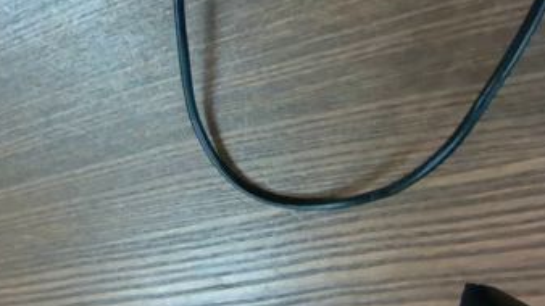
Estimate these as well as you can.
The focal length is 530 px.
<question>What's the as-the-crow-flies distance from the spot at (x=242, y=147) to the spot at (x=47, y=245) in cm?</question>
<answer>~11.7 cm.</answer>
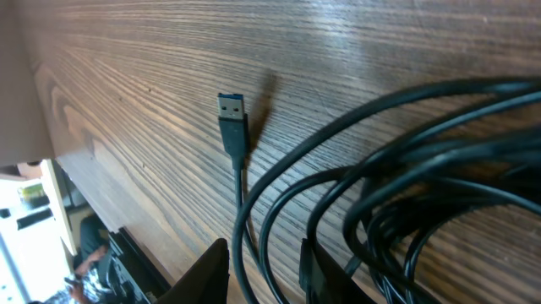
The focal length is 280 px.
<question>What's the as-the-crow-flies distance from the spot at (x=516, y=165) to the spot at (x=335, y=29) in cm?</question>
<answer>~7.2 cm.</answer>
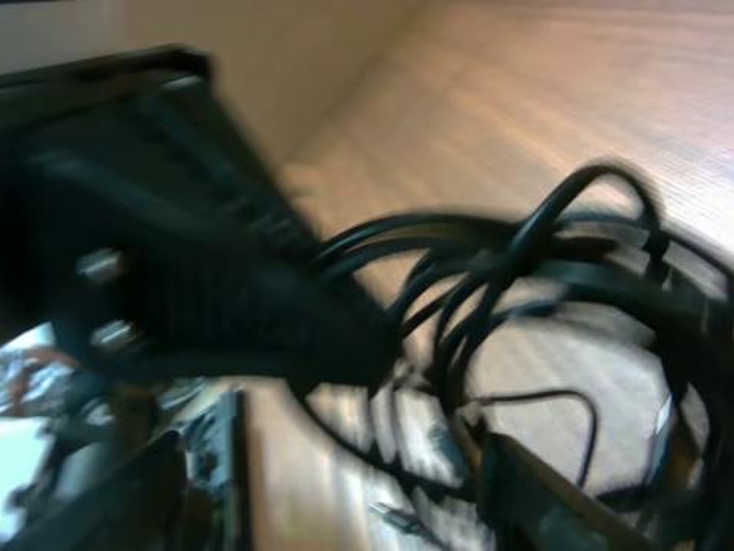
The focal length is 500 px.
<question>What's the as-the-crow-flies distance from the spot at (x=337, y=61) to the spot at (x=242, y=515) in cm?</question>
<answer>~61.5 cm.</answer>
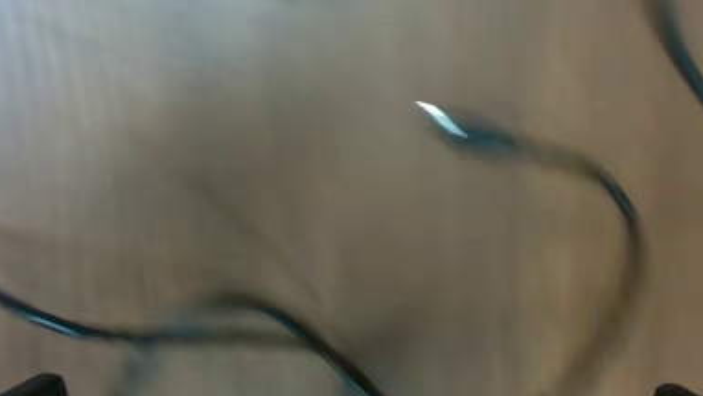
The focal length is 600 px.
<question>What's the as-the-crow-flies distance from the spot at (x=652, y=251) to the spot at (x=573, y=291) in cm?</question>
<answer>~3.4 cm.</answer>
